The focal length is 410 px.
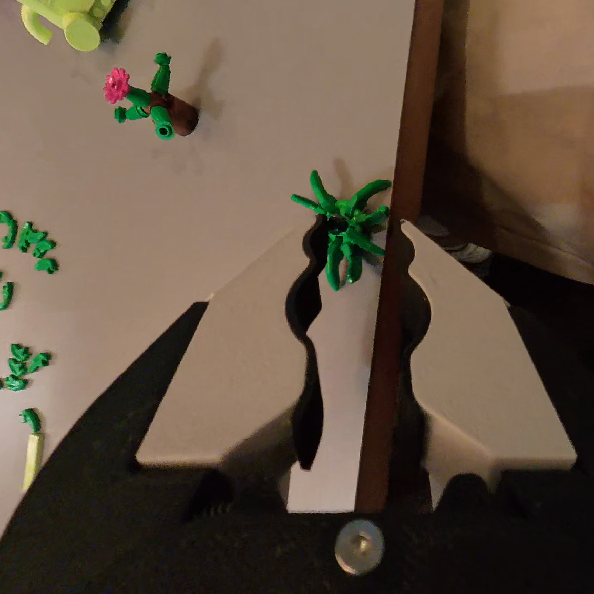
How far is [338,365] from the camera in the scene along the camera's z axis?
0.518ft

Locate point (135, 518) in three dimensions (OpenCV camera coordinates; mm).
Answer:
(-21, 30, 63)

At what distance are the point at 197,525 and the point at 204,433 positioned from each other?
0.056 feet

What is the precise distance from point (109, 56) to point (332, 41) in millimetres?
153

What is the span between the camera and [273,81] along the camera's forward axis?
18.1 cm

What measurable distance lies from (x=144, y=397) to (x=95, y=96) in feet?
0.787

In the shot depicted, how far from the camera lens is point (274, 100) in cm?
18.0

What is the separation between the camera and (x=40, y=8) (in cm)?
23.1

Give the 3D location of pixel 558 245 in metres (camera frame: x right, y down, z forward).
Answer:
(0.155, -0.030, 0.219)

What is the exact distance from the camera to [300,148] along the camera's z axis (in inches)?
6.75

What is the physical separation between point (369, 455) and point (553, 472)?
0.102 metres

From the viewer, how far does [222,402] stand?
0.253 feet

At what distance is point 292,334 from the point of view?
0.290 ft

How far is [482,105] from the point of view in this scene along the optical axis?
0.190 meters

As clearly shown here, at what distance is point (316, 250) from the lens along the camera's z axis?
0.121m

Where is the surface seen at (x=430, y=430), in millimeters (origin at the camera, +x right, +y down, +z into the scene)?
(23, 23, 69)

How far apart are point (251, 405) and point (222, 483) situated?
13 millimetres
